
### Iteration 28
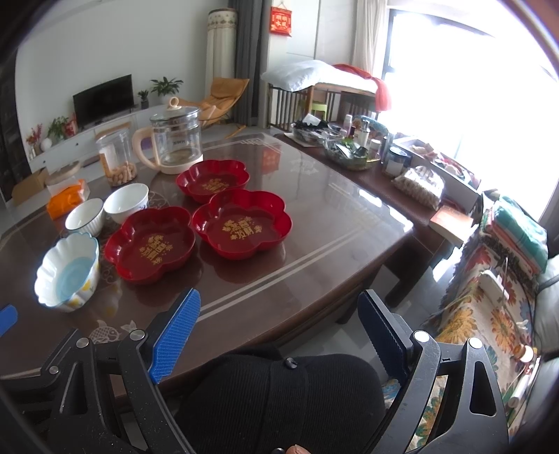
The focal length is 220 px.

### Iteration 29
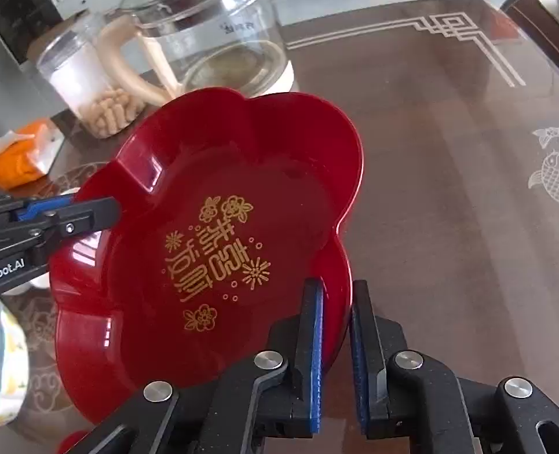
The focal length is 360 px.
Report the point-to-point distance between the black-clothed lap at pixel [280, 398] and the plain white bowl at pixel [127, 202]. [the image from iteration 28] 48.9 cm
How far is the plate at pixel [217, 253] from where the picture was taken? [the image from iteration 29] 18.3 cm
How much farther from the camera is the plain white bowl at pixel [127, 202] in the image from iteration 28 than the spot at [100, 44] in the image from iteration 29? 7.4 cm
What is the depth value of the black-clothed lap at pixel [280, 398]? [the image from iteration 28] 17.1 cm
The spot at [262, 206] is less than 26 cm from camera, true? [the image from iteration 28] no
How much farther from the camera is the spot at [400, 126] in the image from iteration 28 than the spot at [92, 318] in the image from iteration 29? 232.2 cm
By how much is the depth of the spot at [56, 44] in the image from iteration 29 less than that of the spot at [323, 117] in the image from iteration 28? 181.8 cm
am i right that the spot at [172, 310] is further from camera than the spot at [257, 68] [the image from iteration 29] no
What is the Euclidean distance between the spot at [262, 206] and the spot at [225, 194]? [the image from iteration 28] 8.1 cm
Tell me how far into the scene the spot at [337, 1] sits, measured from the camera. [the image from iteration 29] 143.9 cm
